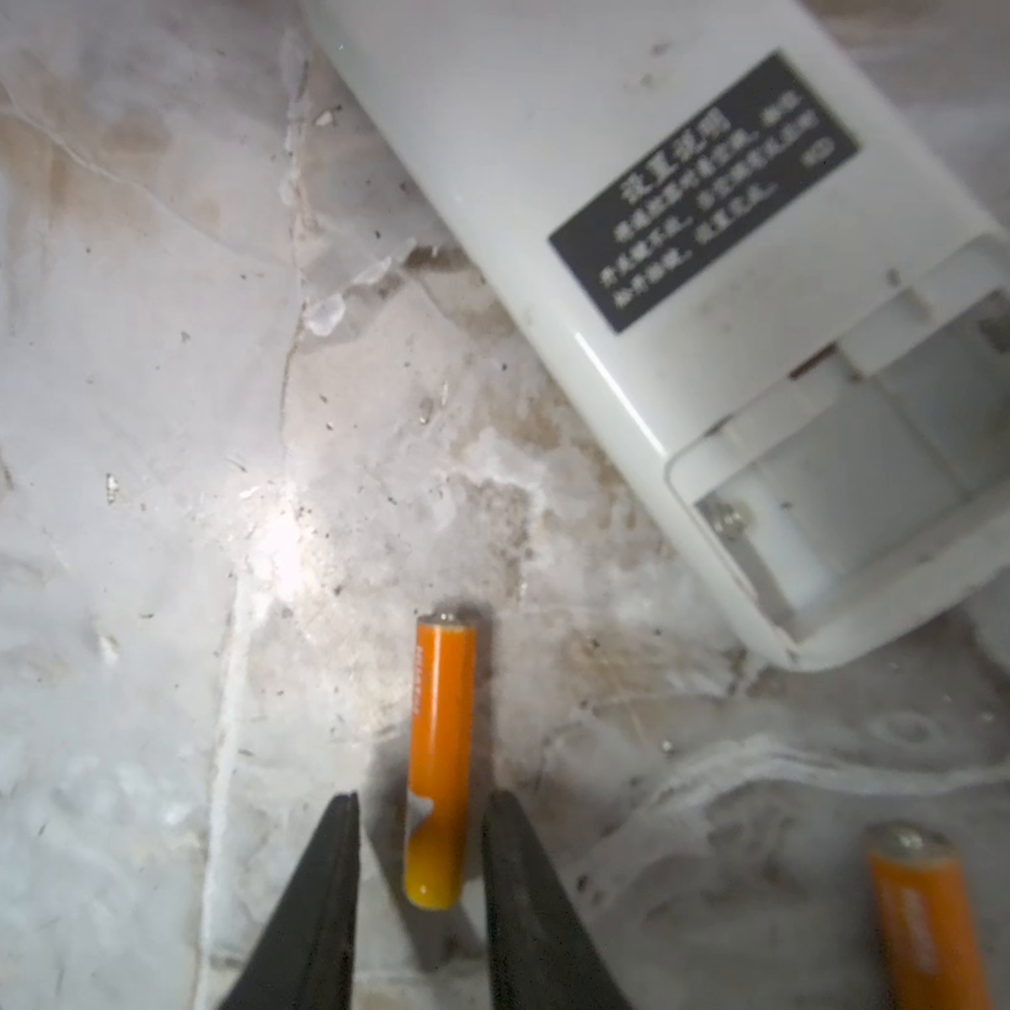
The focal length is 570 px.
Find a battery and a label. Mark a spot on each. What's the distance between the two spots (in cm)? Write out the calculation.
Battery: at (443, 671), depth: about 9.2 cm
Label: at (762, 145), depth: about 7.6 cm
Offset across the image: about 8.2 cm
Depth offset = 9.2 - 7.6 = 1.6 cm
Distance = sqrt(offset across the image^2 + depth offset^2) = sqrt(8.2^2 + 1.6^2) = 8.4 cm
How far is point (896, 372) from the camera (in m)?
0.087
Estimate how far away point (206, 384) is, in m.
0.114
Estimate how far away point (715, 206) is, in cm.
7.7
